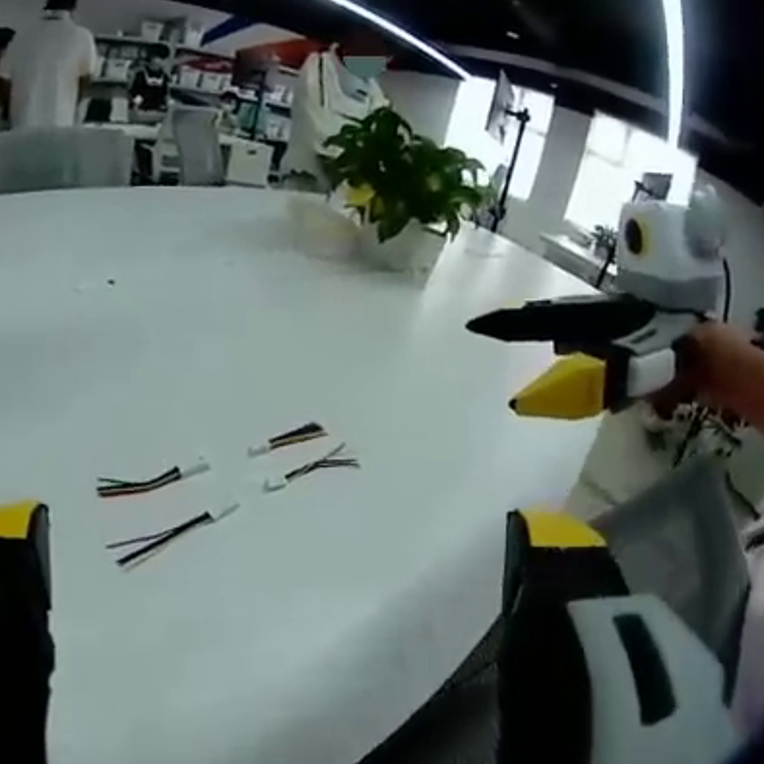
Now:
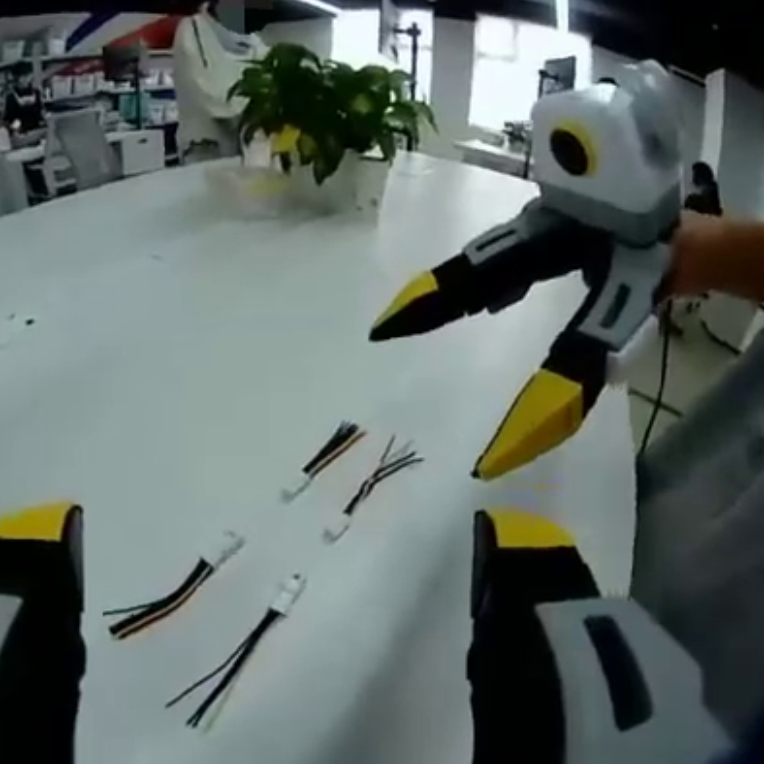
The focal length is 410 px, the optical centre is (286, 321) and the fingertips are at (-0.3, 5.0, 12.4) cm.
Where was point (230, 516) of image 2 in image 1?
[205, 447]
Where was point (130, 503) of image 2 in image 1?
[129, 428]
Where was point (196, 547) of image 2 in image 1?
[175, 458]
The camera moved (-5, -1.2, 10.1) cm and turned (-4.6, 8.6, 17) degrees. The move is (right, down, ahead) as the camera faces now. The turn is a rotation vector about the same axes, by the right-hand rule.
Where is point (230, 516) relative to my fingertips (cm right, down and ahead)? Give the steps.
Same point in image 1: (205, 447)
Lens distortion: too large to triangulate
Estimated depth ≈ 22.1 cm
Right of the camera ≈ -3.3 cm
Down from the camera ≈ 11.5 cm
Offset = (right, down, depth) - fingertips = (-3.3, 11.5, 22.1) - (-0.3, 5.0, 12.4) = (-3.0, 6.5, 9.7) cm
Between the fingers? no
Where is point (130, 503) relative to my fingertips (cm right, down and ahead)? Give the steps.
Same point in image 1: (129, 428)
Lens distortion: too large to triangulate
Estimated depth ≈ 22.2 cm
Right of the camera ≈ -9.6 cm
Down from the camera ≈ 11.2 cm
Offset = (right, down, depth) - fingertips = (-9.6, 11.2, 22.2) - (-0.3, 5.0, 12.4) = (-9.3, 6.2, 9.8) cm
Between the fingers? no
